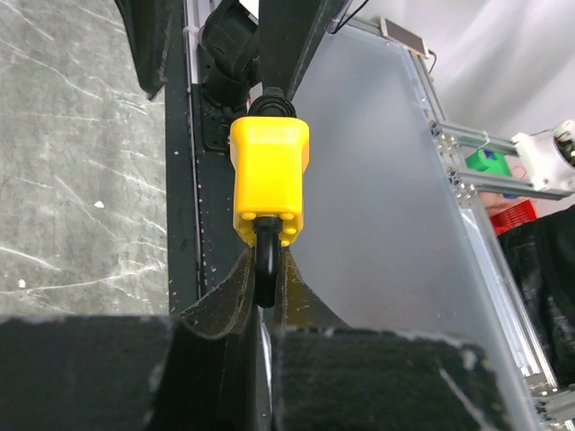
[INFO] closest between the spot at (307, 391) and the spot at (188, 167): The spot at (307, 391)
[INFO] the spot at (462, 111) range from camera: 124 cm
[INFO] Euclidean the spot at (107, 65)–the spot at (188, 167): 18 cm
